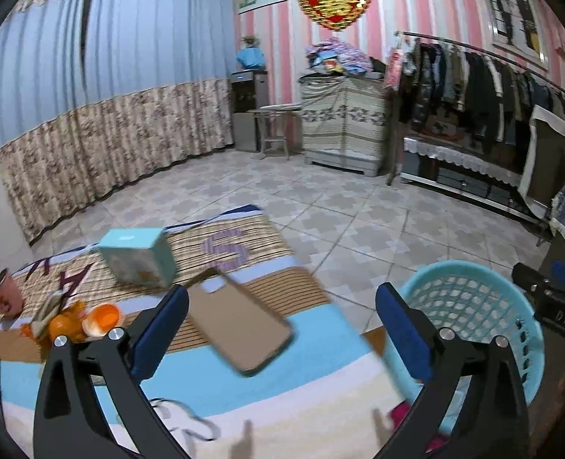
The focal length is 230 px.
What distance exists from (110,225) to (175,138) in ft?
4.523

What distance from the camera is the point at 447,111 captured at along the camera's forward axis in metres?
1.250

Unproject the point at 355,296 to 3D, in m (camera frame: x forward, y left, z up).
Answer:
(0.849, -0.288, -0.267)

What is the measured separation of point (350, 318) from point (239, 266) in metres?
0.613

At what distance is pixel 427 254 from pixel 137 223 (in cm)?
180.5

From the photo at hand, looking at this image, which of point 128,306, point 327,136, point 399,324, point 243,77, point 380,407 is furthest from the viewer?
point 243,77

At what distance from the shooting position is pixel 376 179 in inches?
73.13

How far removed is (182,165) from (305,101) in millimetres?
1547

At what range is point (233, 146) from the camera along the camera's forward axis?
297.3 cm

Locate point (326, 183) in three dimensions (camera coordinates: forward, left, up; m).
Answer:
(1.794, -0.354, 0.366)

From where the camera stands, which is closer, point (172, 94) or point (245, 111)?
point (172, 94)

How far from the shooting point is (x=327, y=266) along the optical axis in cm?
100.5

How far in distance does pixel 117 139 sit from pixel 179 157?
2.718 feet

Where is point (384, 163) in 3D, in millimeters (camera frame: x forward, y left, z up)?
(1968, -972, 620)

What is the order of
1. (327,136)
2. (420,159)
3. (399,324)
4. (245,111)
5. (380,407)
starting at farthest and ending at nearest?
(245,111), (327,136), (420,159), (380,407), (399,324)

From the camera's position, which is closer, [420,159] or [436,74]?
[436,74]

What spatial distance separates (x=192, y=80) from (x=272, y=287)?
2770 millimetres

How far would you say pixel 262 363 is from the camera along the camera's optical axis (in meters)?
0.189

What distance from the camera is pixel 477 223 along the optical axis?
1227 mm

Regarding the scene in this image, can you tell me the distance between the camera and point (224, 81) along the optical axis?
7.973 feet

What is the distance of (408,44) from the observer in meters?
1.144

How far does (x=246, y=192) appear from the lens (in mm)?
1691

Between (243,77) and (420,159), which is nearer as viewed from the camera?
(420,159)
